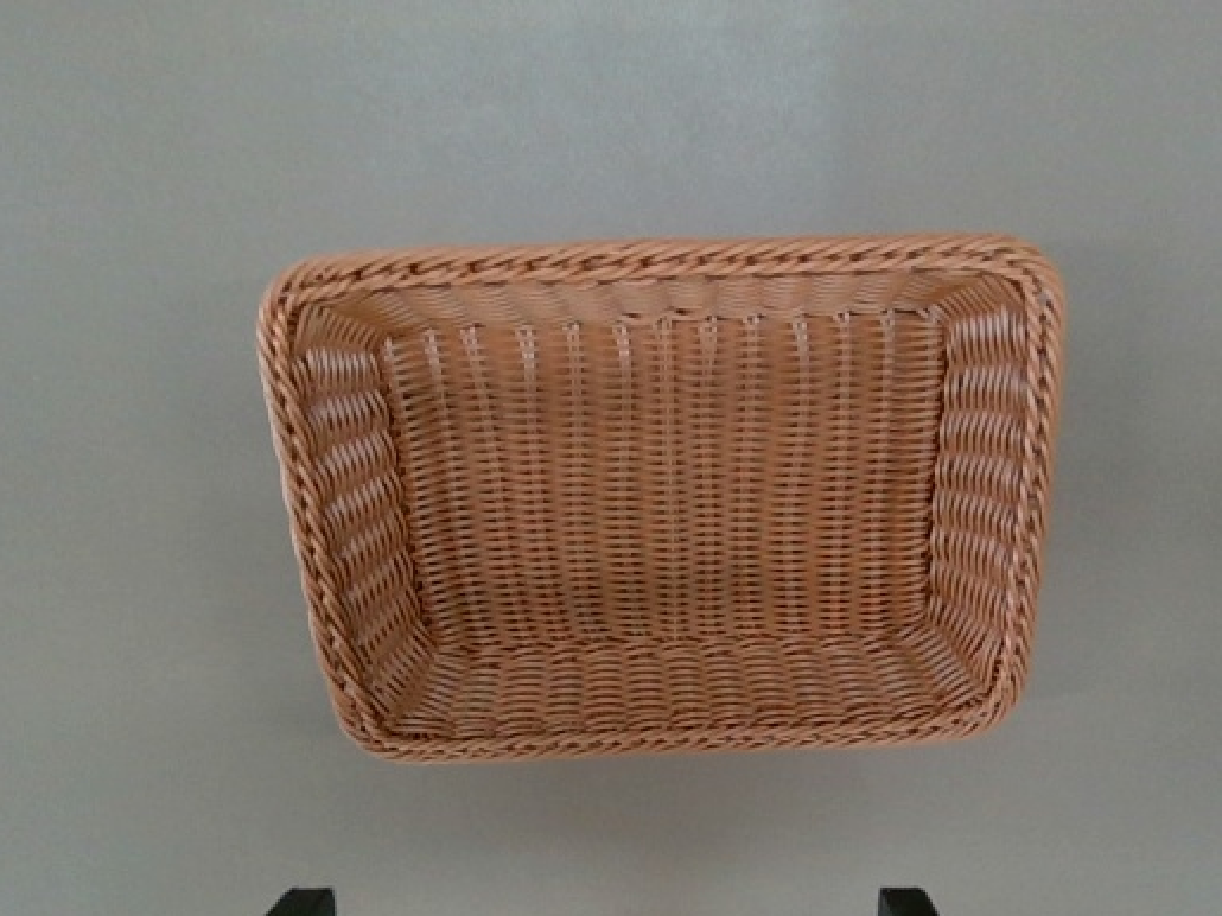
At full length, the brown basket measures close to 34.0 cm.
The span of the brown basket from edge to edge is 23.9 cm.
